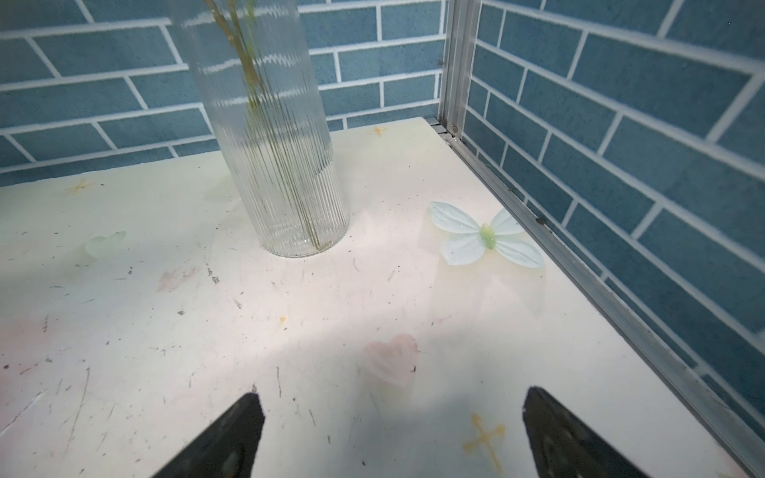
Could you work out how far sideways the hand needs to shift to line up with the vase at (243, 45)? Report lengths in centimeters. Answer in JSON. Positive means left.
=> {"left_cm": 7.9}
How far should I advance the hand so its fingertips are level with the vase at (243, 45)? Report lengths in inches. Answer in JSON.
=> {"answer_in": 4.5}
